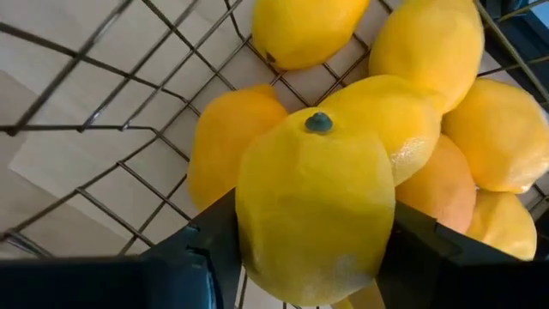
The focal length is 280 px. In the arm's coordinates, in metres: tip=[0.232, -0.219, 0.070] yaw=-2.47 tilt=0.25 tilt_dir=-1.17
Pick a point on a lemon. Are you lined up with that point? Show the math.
Lemon: at (316, 206)
Going straight down, the gripper lands at: (300, 200)
Offset right in the picture ~ -0.001 m
Offset up in the picture ~ 0.008 m, after correcting for the viewing angle (in raw pixels, the point is below the landing spot)
Picture right, in the arm's axes = (cos(yaw), sin(yaw)) = (cos(-2.47), sin(-2.47)) = (-0.783, -0.622)
Picture up, in the arm's axes = (-sin(yaw), cos(yaw)) = (0.622, -0.783)
Move = offset right * picture right + offset up * picture up = -0.001 * (-0.783, -0.622) + 0.008 * (0.622, -0.783) = (0.006, -0.006) m
Target = tip + move = (0.232, -0.219) + (0.006, -0.006) = (0.238, -0.225) m
Length of the move = sqrt(0.006**2 + (-0.006)**2) = 0.008 m
Lined up (within 0.02 m)? 0.008 < 0.02, so yes
